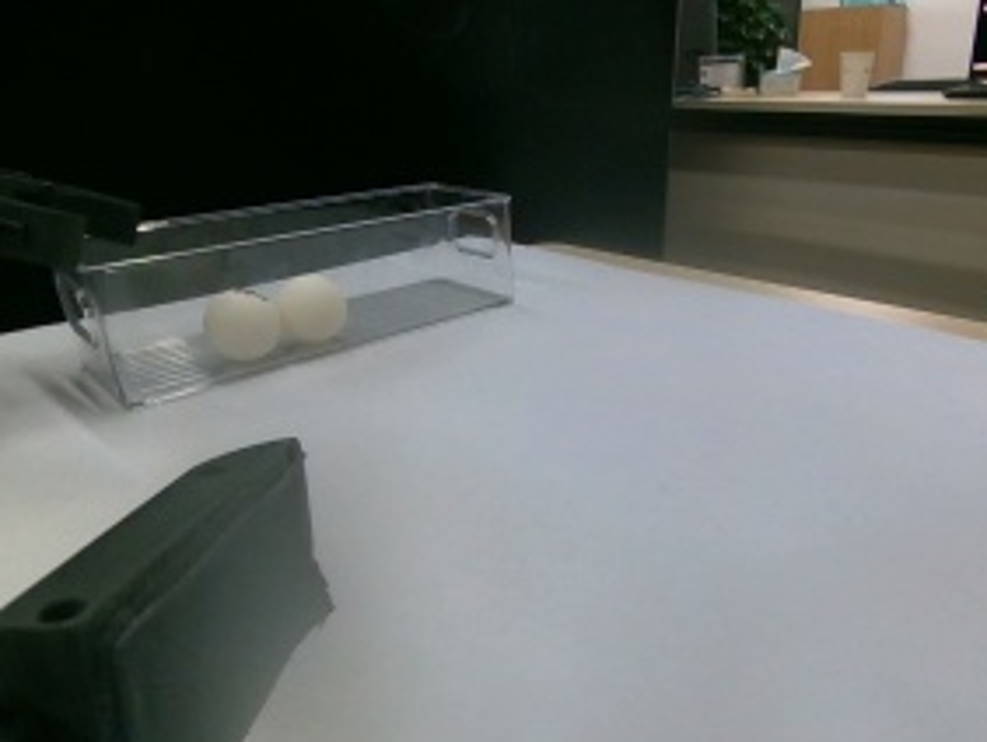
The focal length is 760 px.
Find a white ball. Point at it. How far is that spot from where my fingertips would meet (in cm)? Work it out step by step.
Where the fingertips would meet: pixel (660, 460), depth ≈ 11.2 cm
White ball: pixel (309, 299), depth ≈ 41.9 cm
Forward = object depth - fingertip depth = 41.9 - 11.2 = 30.7 cm
Right of the fingertips ≈ -16.9 cm
Down from the fingertips ≈ -7.1 cm
Distance = √(forward² + right² + down²) = √(30.7² + (-16.9)² + (-7.1)²) = 35.8 cm
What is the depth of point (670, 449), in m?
0.327
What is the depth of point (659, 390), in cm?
38.6
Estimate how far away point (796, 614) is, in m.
0.228
